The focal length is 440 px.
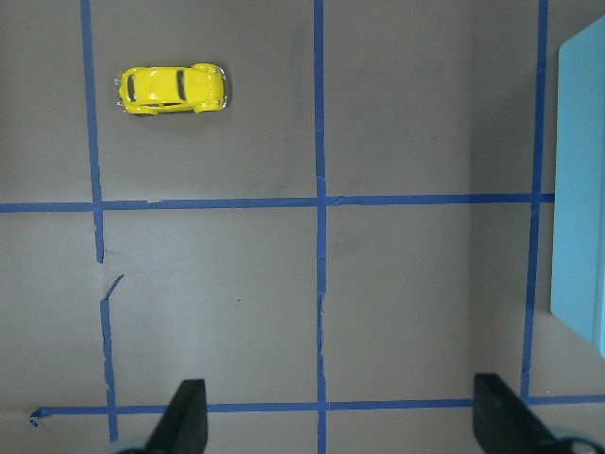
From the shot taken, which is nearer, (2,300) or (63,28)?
(63,28)

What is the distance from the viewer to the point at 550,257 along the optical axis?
1.618 ft

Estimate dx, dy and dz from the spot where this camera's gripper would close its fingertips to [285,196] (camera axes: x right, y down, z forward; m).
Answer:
(-0.036, -0.091, 0.322)

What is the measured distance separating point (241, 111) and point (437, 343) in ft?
1.12

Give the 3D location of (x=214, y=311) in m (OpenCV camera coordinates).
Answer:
(-0.107, 0.100, 0.498)

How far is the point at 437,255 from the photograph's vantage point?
1.614ft

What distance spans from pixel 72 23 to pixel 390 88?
34.1 centimetres

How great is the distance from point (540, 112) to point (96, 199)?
1.614 ft

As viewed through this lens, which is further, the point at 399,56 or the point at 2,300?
the point at 2,300

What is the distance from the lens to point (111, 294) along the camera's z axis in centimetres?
49.4

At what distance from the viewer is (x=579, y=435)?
0.52 meters

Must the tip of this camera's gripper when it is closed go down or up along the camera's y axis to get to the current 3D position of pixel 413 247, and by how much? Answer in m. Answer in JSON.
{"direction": "up", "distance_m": 0.034}

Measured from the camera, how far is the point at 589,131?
410 mm

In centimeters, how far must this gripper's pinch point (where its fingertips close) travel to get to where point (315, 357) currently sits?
36.0

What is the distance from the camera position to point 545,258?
493mm

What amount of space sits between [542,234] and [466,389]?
0.656 ft

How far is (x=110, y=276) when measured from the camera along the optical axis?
49.1 centimetres

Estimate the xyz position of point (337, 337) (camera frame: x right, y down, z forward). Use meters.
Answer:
(0.034, 0.130, 0.504)

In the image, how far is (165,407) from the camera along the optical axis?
51.3 cm

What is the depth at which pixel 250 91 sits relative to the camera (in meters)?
0.47

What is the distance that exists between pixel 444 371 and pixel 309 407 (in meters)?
0.16

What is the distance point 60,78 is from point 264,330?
1.150ft

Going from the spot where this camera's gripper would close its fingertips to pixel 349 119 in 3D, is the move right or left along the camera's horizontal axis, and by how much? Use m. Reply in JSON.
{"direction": "right", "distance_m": 0.033}

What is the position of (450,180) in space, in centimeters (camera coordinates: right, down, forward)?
(15.6, -4.8, 48.1)
